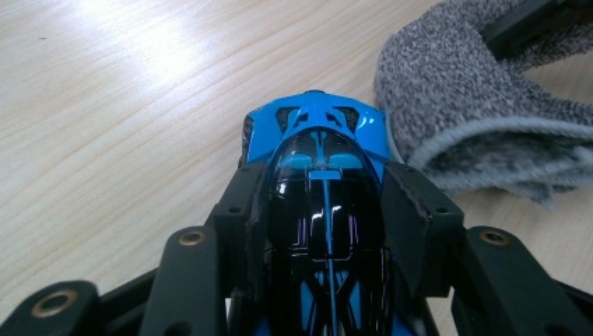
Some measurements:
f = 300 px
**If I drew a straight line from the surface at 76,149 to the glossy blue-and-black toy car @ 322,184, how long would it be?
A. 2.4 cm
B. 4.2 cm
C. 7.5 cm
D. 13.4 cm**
D

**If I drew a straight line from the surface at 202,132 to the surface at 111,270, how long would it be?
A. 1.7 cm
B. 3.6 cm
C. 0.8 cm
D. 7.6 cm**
D

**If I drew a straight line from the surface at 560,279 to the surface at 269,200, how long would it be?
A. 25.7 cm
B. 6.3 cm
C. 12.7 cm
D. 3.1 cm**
C

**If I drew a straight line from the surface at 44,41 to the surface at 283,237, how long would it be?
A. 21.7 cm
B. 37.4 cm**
A

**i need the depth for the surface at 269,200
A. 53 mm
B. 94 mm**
B

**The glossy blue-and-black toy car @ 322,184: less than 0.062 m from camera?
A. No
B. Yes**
A

